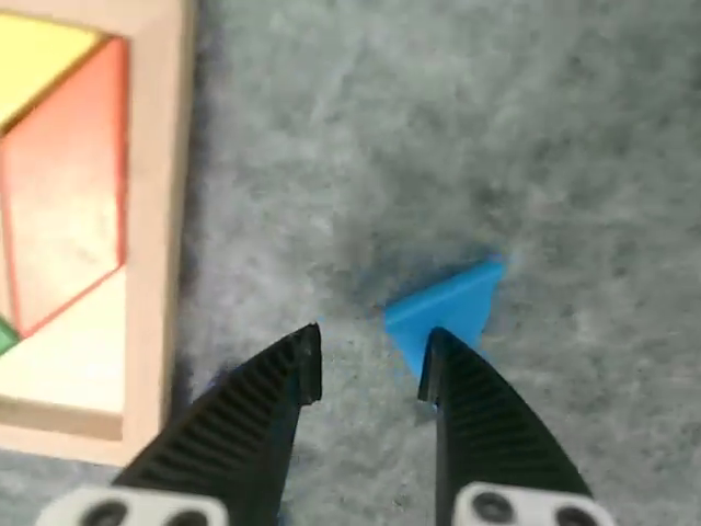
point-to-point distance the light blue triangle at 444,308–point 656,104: 2.5 inches
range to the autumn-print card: not in this picture
